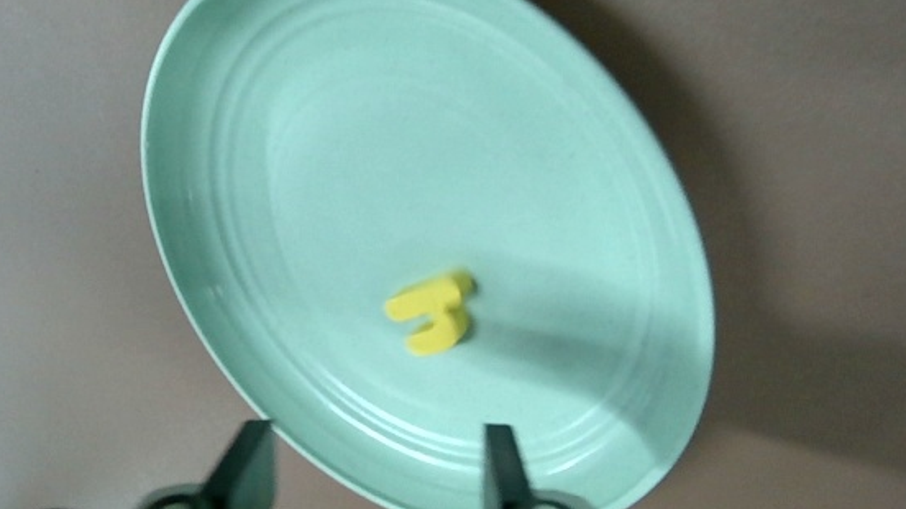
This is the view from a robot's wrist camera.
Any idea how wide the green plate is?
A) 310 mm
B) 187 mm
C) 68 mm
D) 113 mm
B
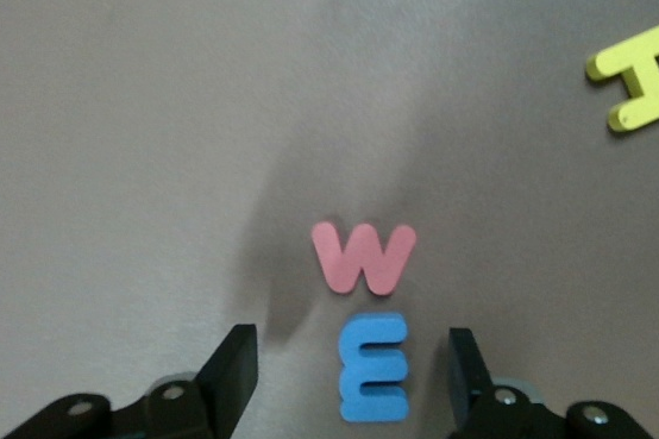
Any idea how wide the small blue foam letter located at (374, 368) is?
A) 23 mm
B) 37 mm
A
